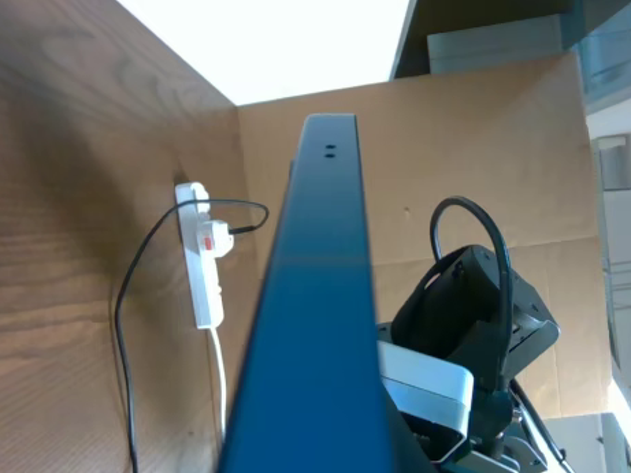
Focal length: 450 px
[INFO] d_depth(the spot at (414,283), the spot at (527,320)): 77.3 cm
[INFO] d_depth(the spot at (545,220), the spot at (65,438)): 61.4 cm
[INFO] the spot at (6,403) or the spot at (236,99) farther away: the spot at (236,99)
[INFO] distance camera to the spot at (26,248): 33.0 cm
